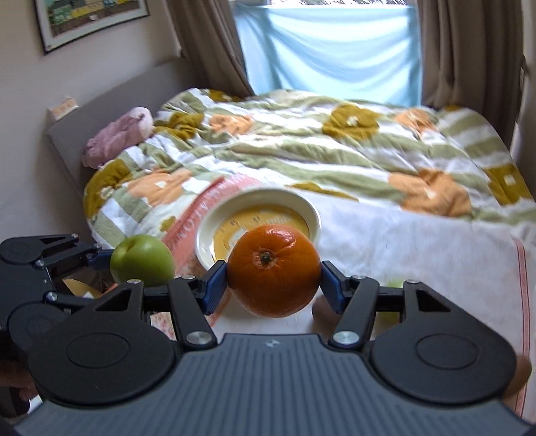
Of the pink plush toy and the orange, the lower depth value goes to the orange.
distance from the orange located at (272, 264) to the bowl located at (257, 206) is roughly 0.346 m
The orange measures 0.048 m across.
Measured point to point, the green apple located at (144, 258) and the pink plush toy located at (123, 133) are 1.112 m apart.
